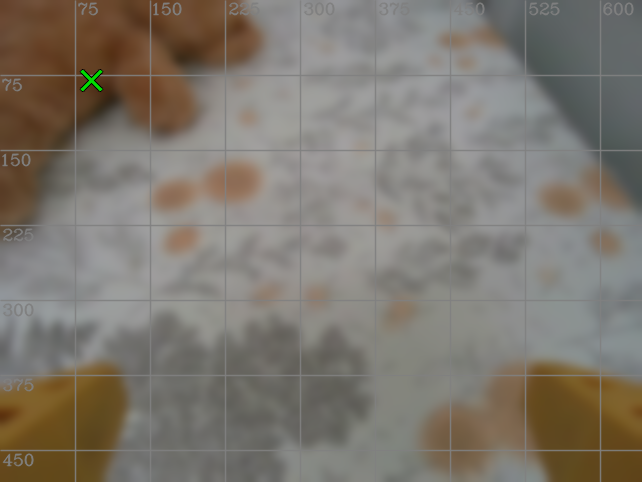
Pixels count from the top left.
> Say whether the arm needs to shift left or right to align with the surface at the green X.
left
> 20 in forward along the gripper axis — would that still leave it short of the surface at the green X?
no
